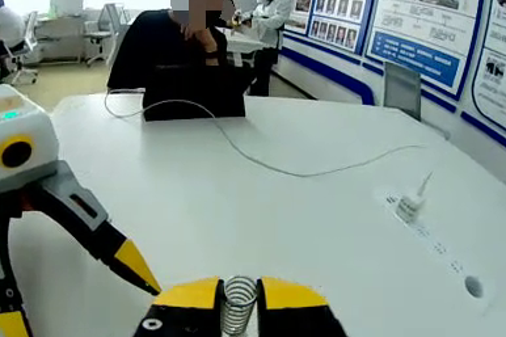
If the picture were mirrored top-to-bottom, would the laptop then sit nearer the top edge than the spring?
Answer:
No.
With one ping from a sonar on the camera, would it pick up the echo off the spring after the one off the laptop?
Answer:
No.
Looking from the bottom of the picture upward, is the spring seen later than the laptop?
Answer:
No.
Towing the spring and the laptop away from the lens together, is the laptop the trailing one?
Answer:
No.
